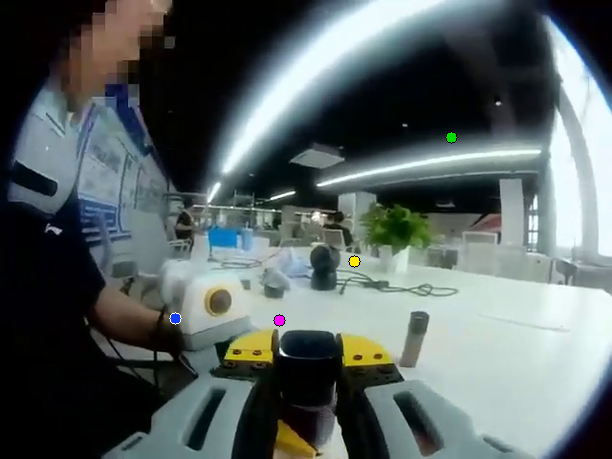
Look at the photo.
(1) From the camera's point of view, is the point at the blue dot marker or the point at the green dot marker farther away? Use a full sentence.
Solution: Of the point at the green dot marker and the point at the blue dot marker, the more distant from the viewpoint is the point at the green dot marker.
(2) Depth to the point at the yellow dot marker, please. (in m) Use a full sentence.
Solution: The distance from the camera to the point at the yellow dot marker is 1.136 meters.
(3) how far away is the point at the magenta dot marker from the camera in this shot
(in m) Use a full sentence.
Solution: In camera coordinates, the point at the magenta dot marker has a depth of 0.376 meters.
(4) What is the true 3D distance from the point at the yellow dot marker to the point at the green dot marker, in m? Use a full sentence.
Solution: The actual distance between the point at the yellow dot marker and the point at the green dot marker is close to 3.030 meters.
